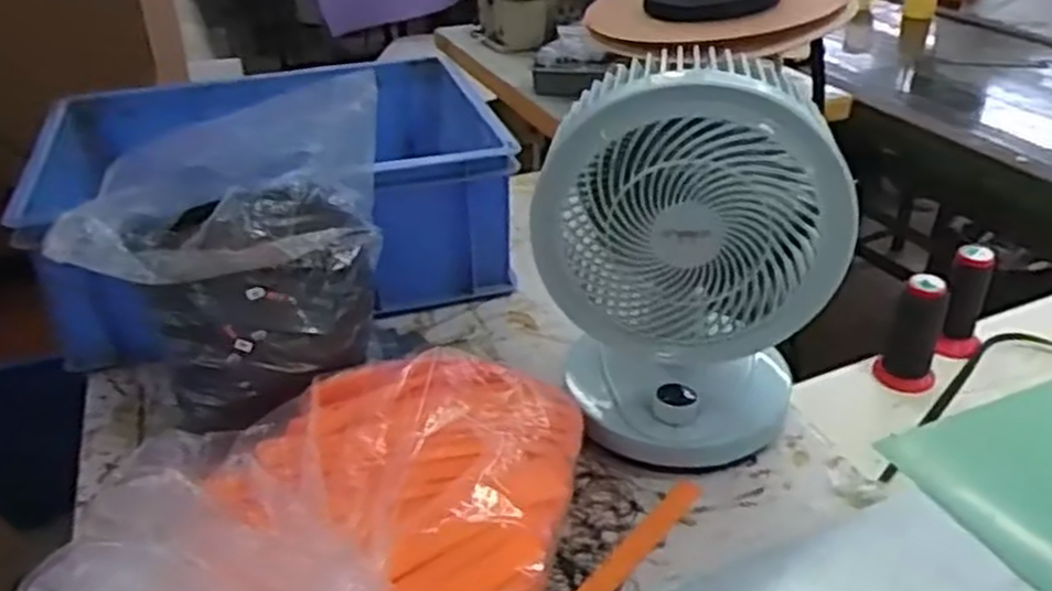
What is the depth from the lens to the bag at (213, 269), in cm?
75.0
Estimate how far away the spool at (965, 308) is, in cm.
92.9
